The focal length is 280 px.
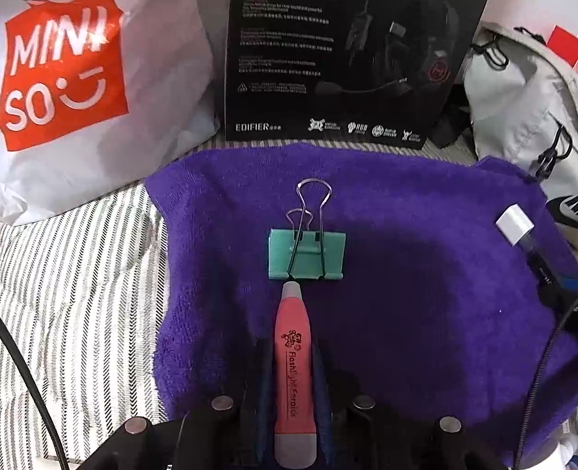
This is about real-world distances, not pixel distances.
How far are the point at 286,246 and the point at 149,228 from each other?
0.321 feet

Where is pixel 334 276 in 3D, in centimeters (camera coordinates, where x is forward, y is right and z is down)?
(15.5, 2.6, 2.3)

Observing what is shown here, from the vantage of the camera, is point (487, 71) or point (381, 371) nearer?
point (381, 371)

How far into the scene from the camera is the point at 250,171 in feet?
0.57

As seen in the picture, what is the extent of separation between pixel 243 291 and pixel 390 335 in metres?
0.08

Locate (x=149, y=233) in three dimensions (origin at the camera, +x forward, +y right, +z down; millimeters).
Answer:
(173, -93, -4)

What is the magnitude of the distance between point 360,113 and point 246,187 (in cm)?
14.2

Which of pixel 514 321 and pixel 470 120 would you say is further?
pixel 470 120

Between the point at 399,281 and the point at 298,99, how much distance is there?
0.17 metres

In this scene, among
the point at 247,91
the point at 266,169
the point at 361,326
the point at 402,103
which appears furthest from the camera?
the point at 402,103

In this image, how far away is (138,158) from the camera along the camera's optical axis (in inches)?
6.98

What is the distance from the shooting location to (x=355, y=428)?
63 millimetres

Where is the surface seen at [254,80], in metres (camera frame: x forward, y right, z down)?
(0.201, -0.027, -0.125)

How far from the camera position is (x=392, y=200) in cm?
20.4

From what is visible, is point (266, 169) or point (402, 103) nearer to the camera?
point (266, 169)

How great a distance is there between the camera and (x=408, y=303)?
155 millimetres

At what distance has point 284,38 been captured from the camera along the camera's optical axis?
0.576 ft

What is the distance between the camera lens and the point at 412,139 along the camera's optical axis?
10.69 inches

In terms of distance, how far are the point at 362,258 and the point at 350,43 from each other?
0.17m

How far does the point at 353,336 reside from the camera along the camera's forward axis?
5.45 inches

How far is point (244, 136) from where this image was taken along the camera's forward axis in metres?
0.24

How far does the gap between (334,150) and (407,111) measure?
0.394 feet

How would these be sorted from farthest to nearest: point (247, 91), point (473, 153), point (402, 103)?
1. point (473, 153)
2. point (402, 103)
3. point (247, 91)
